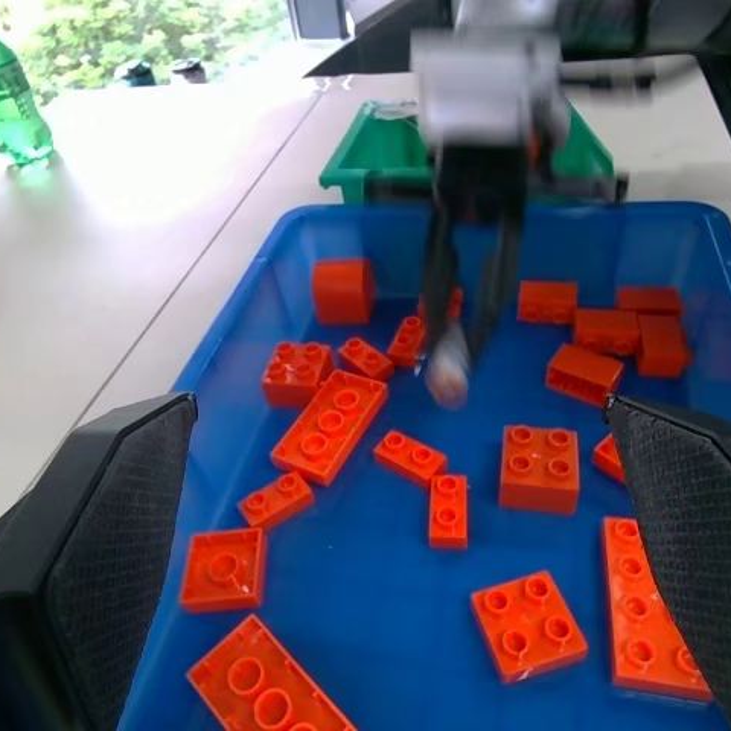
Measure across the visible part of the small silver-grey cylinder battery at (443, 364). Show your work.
Actual size ≈ 1.8 cm
Edge pixels: (428, 364), (469, 364)
Size in pixels = 469 − 428 = 41 px
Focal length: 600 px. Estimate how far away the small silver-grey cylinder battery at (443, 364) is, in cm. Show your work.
Depth = focal length × actual size / size in pixels = 600 × 1.8 / 41 = 26.3 cm
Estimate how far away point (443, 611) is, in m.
0.22
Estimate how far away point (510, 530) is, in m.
0.24
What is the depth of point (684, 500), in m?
0.08
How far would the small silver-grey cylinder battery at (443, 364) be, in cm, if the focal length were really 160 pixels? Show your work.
Depth = focal length × actual size / size in pixels = 160 × 1.8 / 41 = 7.0 cm
